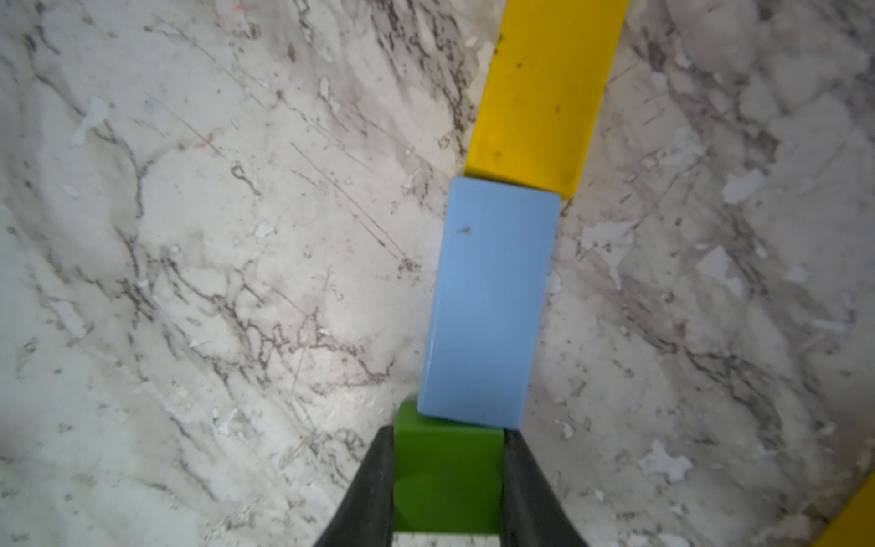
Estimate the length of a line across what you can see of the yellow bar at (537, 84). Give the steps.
Physical size: about 2.9 cm
Endpoints: (488, 72), (600, 101)
Size in the image = sqrt((600 - 488)^2 + (101 - 72)^2) = 116 px
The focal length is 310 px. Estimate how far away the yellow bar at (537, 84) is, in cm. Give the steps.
Distance = focal length * physical size / size in the image = 310 * 2.9 / 116 = 7.8 cm
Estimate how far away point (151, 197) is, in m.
0.10
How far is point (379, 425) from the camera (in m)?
0.10
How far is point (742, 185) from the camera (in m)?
0.09
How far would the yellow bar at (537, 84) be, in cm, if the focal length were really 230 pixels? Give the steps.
Distance = focal length * physical size / size in the image = 230 * 2.9 / 116 = 5.8 cm
